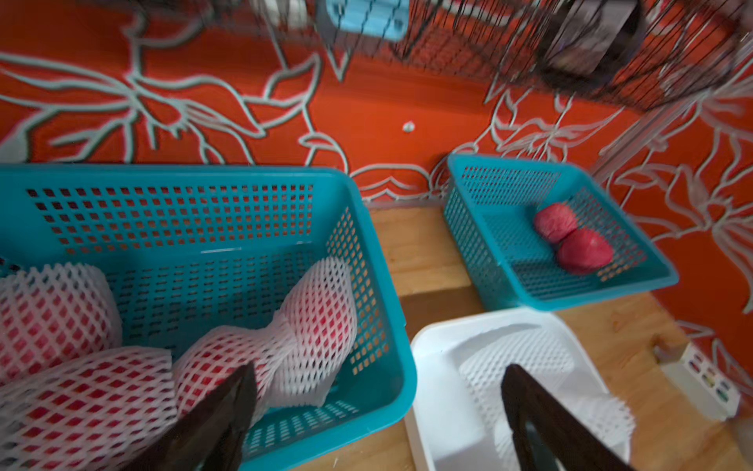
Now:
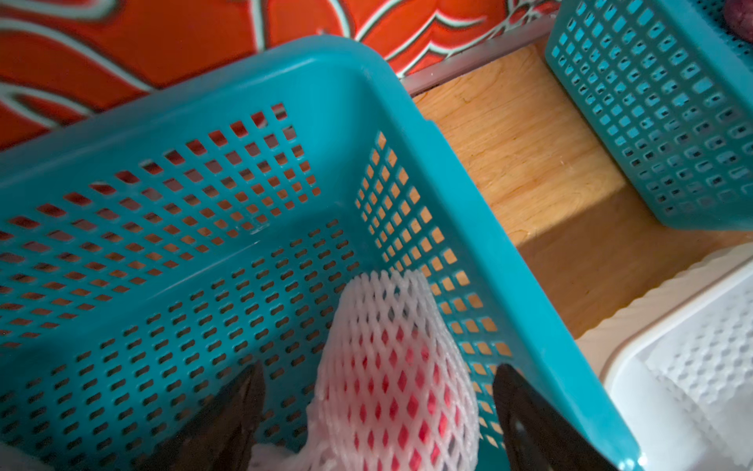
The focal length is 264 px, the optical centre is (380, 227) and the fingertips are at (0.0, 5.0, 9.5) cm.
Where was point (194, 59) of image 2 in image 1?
[278, 159]
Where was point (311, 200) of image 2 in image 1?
[304, 234]
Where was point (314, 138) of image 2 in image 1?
[318, 203]
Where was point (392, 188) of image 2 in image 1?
[346, 230]
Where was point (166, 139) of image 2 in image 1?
[255, 181]
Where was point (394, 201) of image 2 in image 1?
[344, 236]
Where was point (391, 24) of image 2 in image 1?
[368, 175]
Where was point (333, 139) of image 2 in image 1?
[326, 206]
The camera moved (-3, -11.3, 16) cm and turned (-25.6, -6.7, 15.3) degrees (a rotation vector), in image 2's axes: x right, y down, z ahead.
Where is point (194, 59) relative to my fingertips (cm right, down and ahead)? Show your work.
Same point in image 1: (278, 159)
Lens distortion: small
Without the rotation = (278, 159) rotated by (25.6, 6.7, -15.3) degrees = (260, 49)
Shift in x = 260 − 194 = 66 px
Pixels from centre = 260 − 380 = -120 px
Depth = (focal length × move right − pixels from centre × move ahead) ÷ shift = (264 × (-3) − (-120) × 16) ÷ 66 = (-792 − (-1920)) ÷ 66 = 1128 ÷ 66 = 17.1 cm
Right of the camera ≈ -12.1 cm
Down from the camera ≈ -10.2 cm
Offset = (right, down, depth) − fingertips = (-12.1, -10.2, 17.1) − (0.0, 5.0, 9.5) = (-12.1, -15.2, 7.6) cm
Would the fingertips close on that exact spot? no
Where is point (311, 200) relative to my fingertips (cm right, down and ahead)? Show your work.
Same point in image 1: (304, 234)
Lens distortion: small
Without the rotation = (304, 234) rotated by (25.6, 6.7, -15.3) degrees = (321, 130)
Shift in y = 130 − 200 = -70 px
Pixels from centre = 130 − 227 = -97 px
Depth = (focal length × move down − pixels from centre × move ahead) ÷ shift = (264 × (-11.3) − (-97) × 16) ÷ (-70) = (-2983.2 − (-1552)) ÷ (-70) = -1431.2 ÷ (-70) = 20.4 cm
Right of the camera = (x − centre x) × depth ÷ focal length = (311 − 380) × 20.4 ÷ 264 = -5.3 cm
Down from the camera = (y − centre y) × depth ÷ focal length = (200 − 227) × 20.4 ÷ 264 = -2.1 cm
Offset = (right, down, depth) − fingertips = (-5.3, -2.1, 20.4) − (0.0, 5.0, 9.5) = (-5.3, -7.1, 10.9) cm
Would the fingertips close on that exact spot? no
